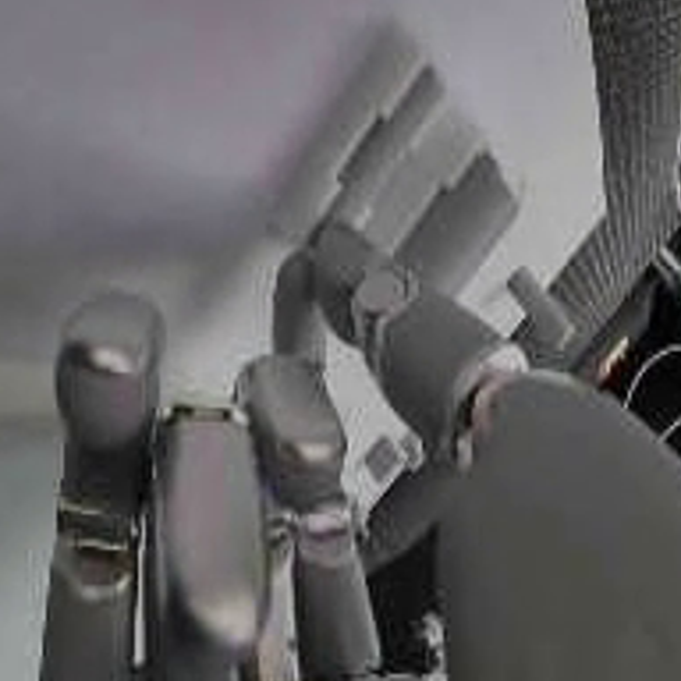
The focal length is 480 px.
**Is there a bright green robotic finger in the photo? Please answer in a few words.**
No, there is not.

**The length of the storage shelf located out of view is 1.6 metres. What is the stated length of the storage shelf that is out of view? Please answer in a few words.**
1.6 metres

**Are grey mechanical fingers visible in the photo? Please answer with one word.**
Yes

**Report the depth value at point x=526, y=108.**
17.2 centimetres

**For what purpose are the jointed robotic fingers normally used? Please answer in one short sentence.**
They are normally used for grasping and manipulating objects.

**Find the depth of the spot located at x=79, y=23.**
7.1 centimetres

